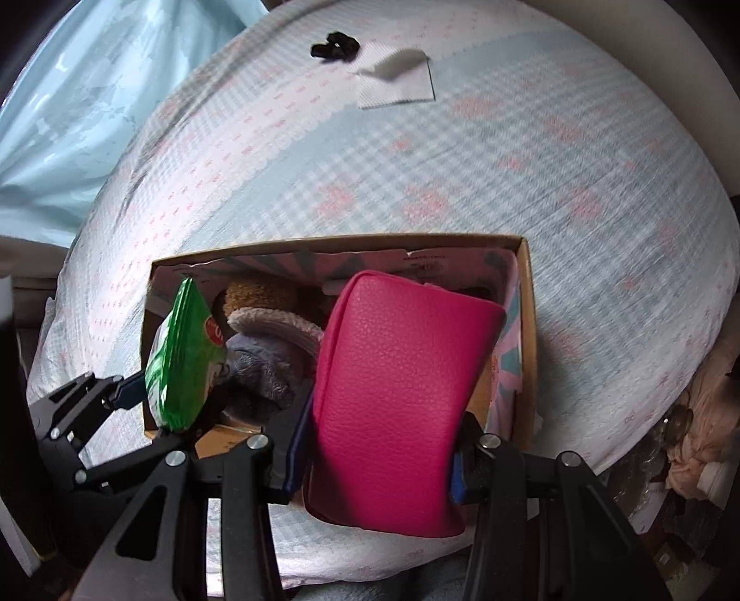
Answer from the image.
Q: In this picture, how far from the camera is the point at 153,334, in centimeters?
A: It's roughly 21.3 cm from the lens.
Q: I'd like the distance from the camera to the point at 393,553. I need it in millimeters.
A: About 211 mm.
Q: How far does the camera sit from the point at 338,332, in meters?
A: Roughly 0.097 m from the viewpoint.
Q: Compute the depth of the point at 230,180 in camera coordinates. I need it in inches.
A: Roughly 12.7 in.
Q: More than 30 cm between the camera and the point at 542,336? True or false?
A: False.
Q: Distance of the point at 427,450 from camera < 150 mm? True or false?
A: True.
